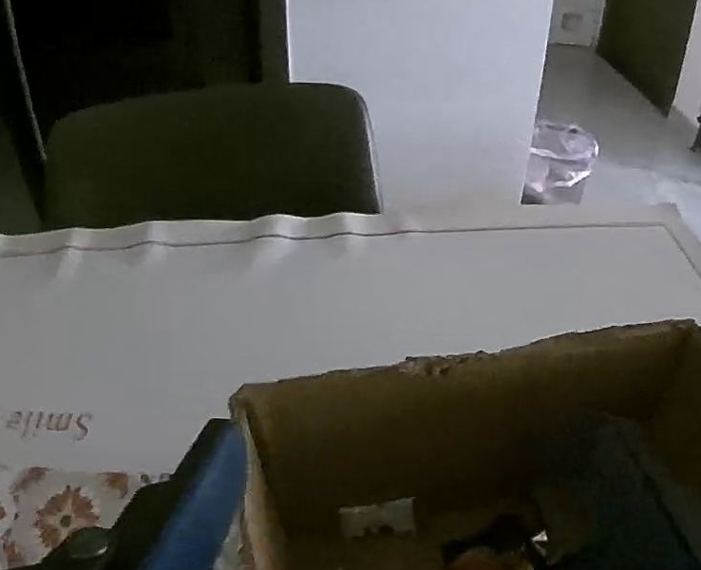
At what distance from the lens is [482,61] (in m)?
1.24

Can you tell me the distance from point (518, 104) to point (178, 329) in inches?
43.59

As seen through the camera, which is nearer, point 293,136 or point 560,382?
point 560,382

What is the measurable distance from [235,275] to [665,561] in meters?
0.48

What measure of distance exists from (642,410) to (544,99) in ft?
8.31

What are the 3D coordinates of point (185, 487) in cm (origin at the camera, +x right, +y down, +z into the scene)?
(-2.9, 3.5, 9.5)

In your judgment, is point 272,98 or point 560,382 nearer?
point 560,382

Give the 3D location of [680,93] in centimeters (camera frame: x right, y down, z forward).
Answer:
(149.4, -88.7, 226.7)

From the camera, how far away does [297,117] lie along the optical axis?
1.908 feet

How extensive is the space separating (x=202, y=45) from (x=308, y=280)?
1068 mm

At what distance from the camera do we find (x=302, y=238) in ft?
1.84

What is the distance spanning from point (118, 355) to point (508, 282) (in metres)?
0.34

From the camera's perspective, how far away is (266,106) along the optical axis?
22.74 inches

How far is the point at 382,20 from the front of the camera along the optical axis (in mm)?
1163

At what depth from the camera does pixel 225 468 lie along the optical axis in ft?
0.35

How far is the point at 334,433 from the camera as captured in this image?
0.850ft

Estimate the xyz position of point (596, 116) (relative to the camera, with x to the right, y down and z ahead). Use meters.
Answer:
(1.103, -0.772, 2.410)

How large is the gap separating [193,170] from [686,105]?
2447mm

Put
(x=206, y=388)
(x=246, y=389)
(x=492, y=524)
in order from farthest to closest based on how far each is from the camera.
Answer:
1. (x=206, y=388)
2. (x=492, y=524)
3. (x=246, y=389)

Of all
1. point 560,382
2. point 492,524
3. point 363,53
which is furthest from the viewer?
point 363,53

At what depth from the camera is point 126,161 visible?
57.8 cm

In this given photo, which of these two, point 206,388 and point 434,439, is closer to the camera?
point 434,439

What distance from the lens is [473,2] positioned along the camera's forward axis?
3.752 feet
